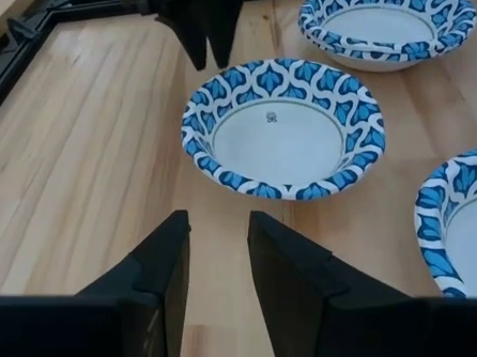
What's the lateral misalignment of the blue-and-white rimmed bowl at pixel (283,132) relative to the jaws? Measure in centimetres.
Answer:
7.9 to the right
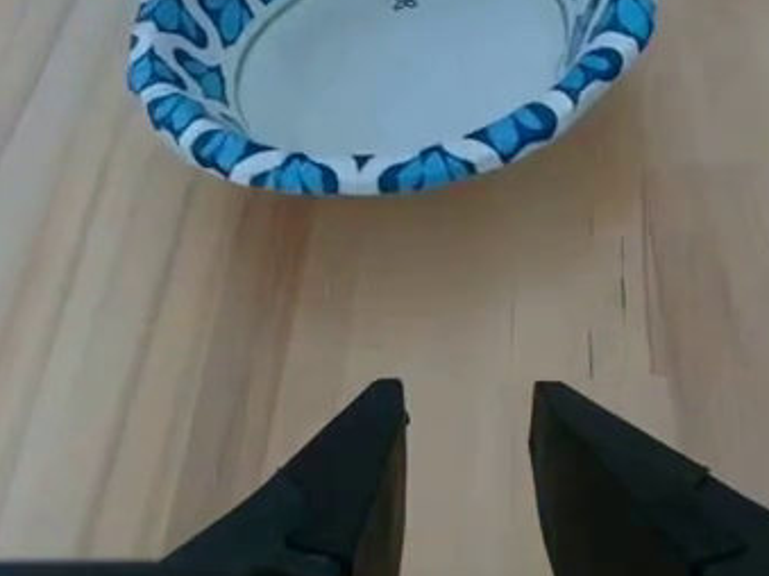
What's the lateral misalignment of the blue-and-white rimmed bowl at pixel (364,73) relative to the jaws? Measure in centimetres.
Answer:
3.1 to the left
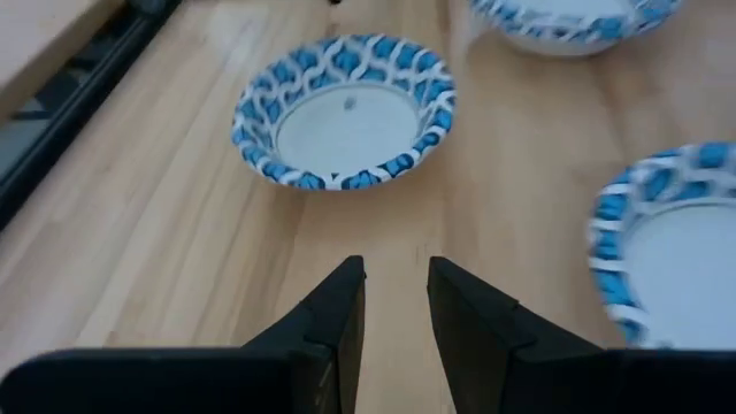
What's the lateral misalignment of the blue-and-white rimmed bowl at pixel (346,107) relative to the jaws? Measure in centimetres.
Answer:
3.4 to the left
